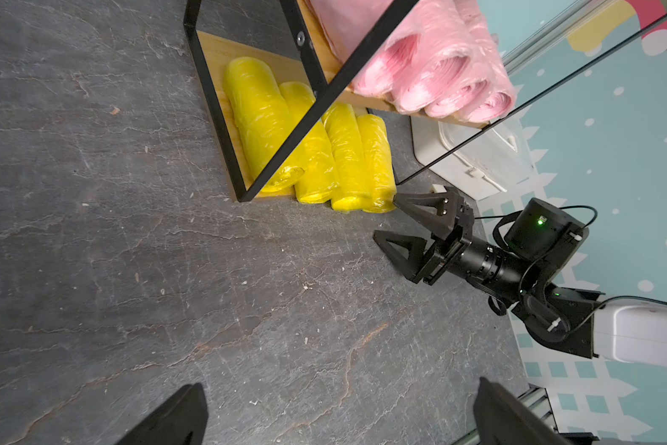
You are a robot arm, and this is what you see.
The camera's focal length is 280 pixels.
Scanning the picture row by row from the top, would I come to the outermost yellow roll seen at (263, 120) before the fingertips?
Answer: Yes.
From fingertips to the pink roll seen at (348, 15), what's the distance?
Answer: Approximately 18.0cm.
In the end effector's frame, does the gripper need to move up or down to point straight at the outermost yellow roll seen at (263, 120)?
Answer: Move up.
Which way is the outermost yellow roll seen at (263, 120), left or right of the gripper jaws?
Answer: I'm going with left.
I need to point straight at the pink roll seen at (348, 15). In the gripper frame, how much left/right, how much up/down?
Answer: It's 0.7cm to the right and 12.2cm up.
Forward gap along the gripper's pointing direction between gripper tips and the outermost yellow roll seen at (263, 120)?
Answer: About 24.4cm along the axis.
